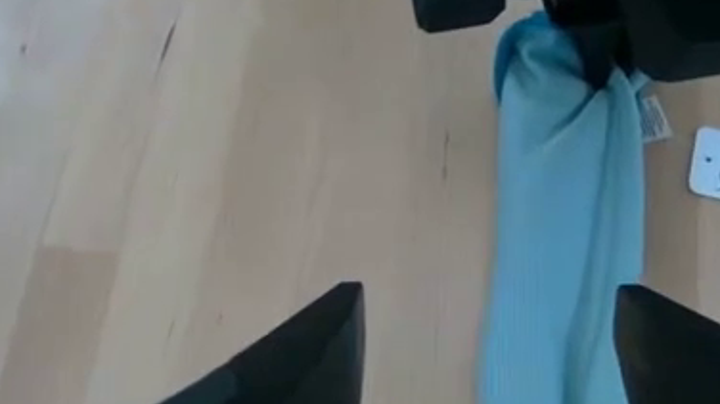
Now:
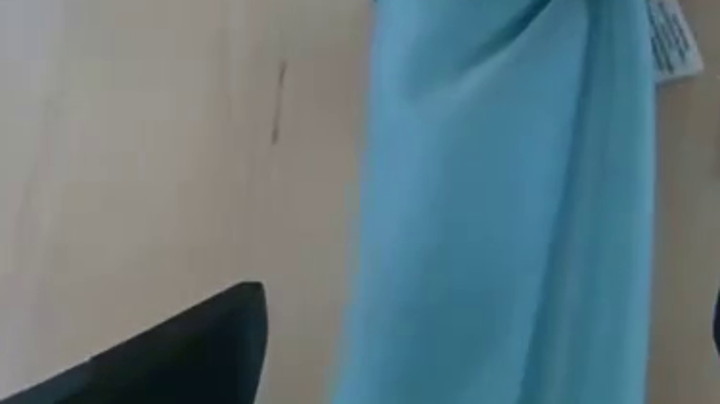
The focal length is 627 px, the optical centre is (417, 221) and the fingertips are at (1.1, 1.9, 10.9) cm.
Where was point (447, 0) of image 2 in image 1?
[535, 103]
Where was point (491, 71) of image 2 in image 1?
[559, 140]
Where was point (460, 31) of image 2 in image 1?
[543, 119]
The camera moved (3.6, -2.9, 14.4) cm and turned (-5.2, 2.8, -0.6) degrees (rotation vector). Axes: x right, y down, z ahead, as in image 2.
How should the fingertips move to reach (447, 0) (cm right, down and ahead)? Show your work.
Same point in image 1: (535, 103)
Lens distortion: small
Corrected for the turn = (535, 103) rotated by (5.2, -2.8, 0.6) degrees = (507, 45)
Shift in x = 507 - 447 = 60 px
Pixels from centre = 507 - 417 = 90 px
Depth = (focal length * move right - pixels from centre * move ahead) / shift = (627 * 3.6 - 90 * 14.4) / 60 = (2257.2 - 1296) / 60 = 961.2 / 60 = 16.0 cm
Right of the camera = (x - centre x) * depth / focal length = (447 - 417) * 16.0 / 627 = 0.8 cm
Down from the camera = (y - centre y) * depth / focal length = (0 - 221) * 16.0 / 627 = -5.6 cm
Offset = (right, down, depth) - fingertips = (0.8, -5.6, 16.0) - (1.1, 1.9, 10.9) = (-0.3, -7.5, 5.1) cm
Between the fingers? no
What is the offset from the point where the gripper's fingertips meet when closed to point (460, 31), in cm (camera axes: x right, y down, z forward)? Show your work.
Same point in image 1: (543, 119)
Lens distortion: small
Corrected for the turn = (543, 119) rotated by (5.2, -2.8, 0.6) degrees = (515, 62)
Shift in x = 515 - 460 = 55 px
Pixels from centre = 515 - 417 = 98 px
Depth = (focal length * move right - pixels from centre * move ahead) / shift = (627 * 3.6 - 98 * 14.4) / 55 = (2257.2 - 1411.2) / 55 = 846 / 55 = 15.4 cm
Right of the camera = (x - centre x) * depth / focal length = (460 - 417) * 15.4 / 627 = 1.1 cm
Down from the camera = (y - centre y) * depth / focal length = (31 - 221) * 15.4 / 627 = -4.7 cm
Offset = (right, down, depth) - fingertips = (1.1, -4.7, 15.4) - (1.1, 1.9, 10.9) = (0.0, -6.6, 4.5) cm
Between the fingers? no
